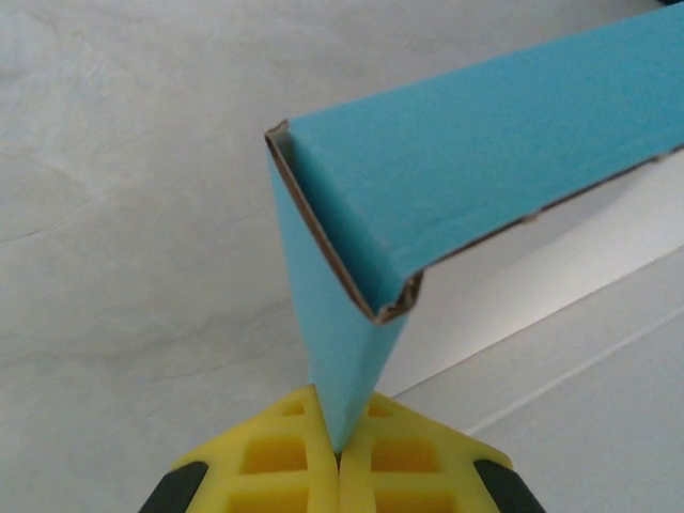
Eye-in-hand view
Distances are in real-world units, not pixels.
Operator: Distance of the spot at pixel (261,144) relative to the spot at pixel (337,18)?
Robot: roughly 7.7 centimeters
Operator: need distance the spot at pixel (228,451) to the spot at pixel (250,302)
Robot: I'd say 9.9 centimeters.
Operator: depth from camera for the spot at pixel (228,451)
Robot: The camera is 6.7 centimeters from the spot at pixel (228,451).
Operator: Can you tell how far the spot at pixel (337,18) is from the camera?
Robot: 20.0 centimeters, roughly.
Operator: Where along the depth axis is the spot at pixel (250,302), counting from the camera?
Robot: About 16.3 centimeters.
